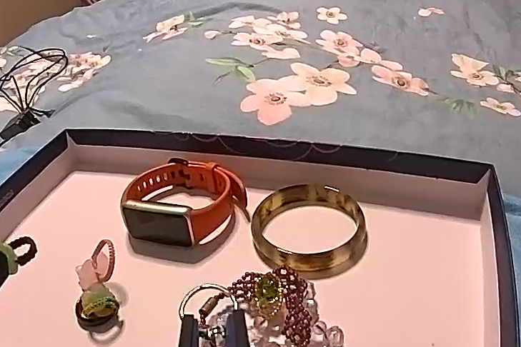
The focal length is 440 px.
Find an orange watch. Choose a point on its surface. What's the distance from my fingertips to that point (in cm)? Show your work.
Where the fingertips would meet: pixel (212, 341), depth ≈ 12.9 cm
Orange watch: pixel (168, 223), depth ≈ 23.5 cm
Ahead = object depth − fingertip depth = 23.5 − 12.9 = 10.6 cm
Right of the fingertips ≈ -2.3 cm
Down from the fingertips ≈ -3.5 cm
Straight-line distance = √(ahead² + right² + down²) = √(10.6² + (-2.3)² + (-3.5)²) = 11.4 cm
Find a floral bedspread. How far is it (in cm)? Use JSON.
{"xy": [402, 40], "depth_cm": 70.2}
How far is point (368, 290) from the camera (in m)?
0.200
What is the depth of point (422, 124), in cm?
43.3
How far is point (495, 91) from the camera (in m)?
0.528
